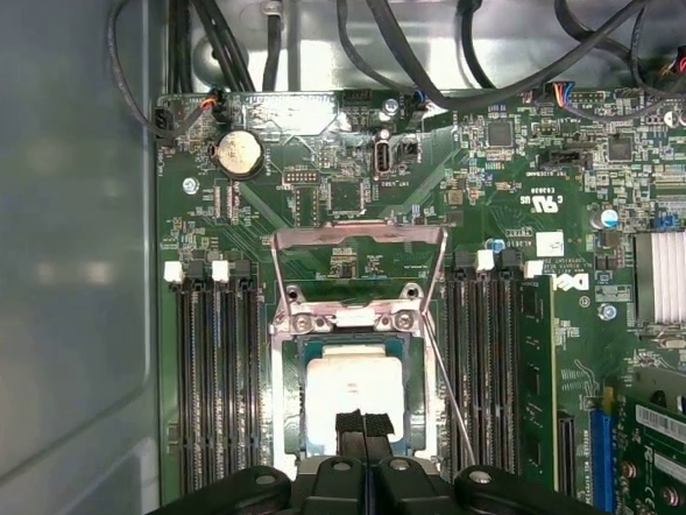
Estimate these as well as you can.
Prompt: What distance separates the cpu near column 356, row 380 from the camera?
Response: The camera is 0.208 m from the cpu near column 356, row 380.

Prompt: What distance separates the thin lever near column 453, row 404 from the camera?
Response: The camera is 0.215 m from the thin lever near column 453, row 404.

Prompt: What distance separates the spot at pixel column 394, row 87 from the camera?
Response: The camera is 0.219 m from the spot at pixel column 394, row 87.

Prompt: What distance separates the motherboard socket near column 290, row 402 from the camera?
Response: The camera is 0.214 m from the motherboard socket near column 290, row 402.

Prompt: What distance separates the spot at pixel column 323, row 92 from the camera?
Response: The camera is 0.219 m from the spot at pixel column 323, row 92.

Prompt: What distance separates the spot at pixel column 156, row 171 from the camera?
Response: The camera is 0.216 m from the spot at pixel column 156, row 171.

